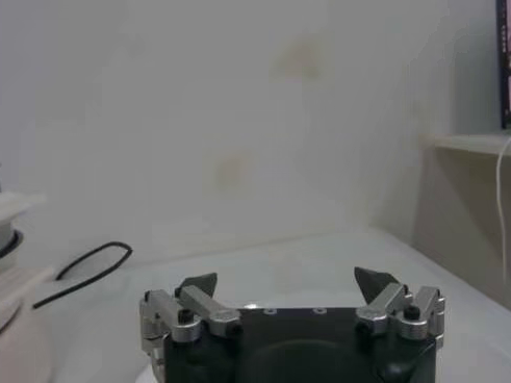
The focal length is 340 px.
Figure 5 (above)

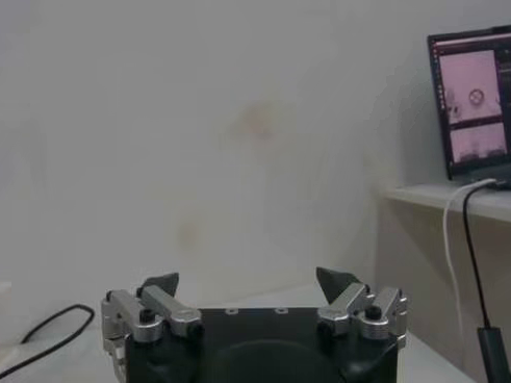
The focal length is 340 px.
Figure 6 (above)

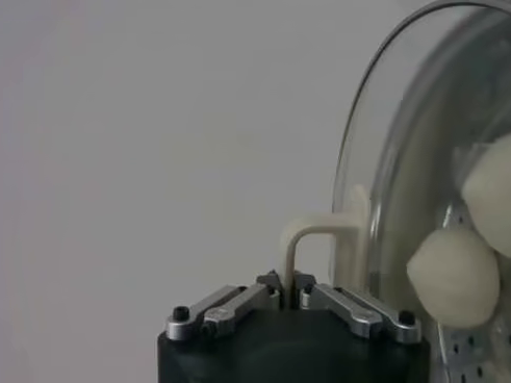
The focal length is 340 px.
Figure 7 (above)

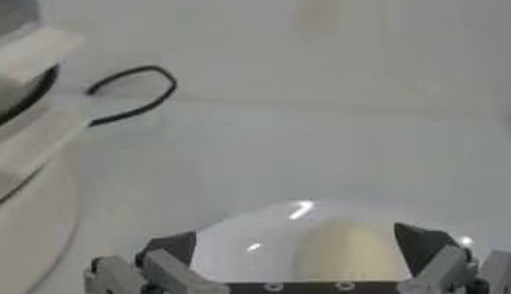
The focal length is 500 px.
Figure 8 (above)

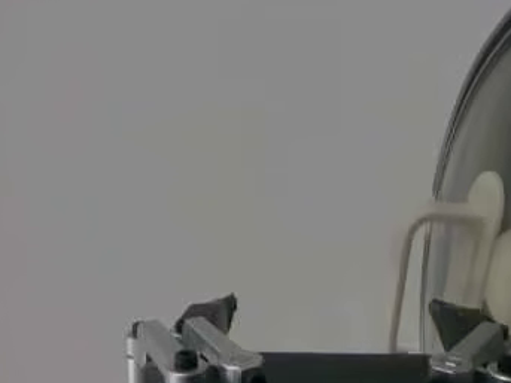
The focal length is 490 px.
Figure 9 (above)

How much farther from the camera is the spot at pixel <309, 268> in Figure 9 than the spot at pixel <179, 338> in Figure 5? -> 406 mm
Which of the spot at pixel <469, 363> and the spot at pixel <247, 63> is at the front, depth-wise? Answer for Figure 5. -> the spot at pixel <469, 363>
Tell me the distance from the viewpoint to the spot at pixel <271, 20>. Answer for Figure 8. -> approximately 610 mm
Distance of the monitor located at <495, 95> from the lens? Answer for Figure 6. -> approximately 664 mm
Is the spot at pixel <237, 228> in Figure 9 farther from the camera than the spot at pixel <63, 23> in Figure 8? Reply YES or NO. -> NO
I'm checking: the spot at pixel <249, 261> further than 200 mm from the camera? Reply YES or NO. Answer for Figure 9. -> YES
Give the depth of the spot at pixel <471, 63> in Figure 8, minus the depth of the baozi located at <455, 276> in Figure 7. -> 381 mm
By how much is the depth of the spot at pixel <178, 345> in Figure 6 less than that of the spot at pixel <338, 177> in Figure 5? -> 507 mm
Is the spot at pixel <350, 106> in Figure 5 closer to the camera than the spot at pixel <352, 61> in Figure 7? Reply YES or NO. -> NO
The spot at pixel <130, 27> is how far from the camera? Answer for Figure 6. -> approximately 574 mm
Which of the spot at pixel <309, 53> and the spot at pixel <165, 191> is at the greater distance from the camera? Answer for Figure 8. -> the spot at pixel <309, 53>
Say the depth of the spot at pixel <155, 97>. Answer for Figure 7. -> approximately 509 mm
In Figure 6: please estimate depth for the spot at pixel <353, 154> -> approximately 694 mm
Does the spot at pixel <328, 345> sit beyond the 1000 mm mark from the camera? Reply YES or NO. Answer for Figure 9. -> NO
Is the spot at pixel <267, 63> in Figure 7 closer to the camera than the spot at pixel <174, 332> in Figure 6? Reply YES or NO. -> NO
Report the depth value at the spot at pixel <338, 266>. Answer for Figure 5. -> approximately 520 mm
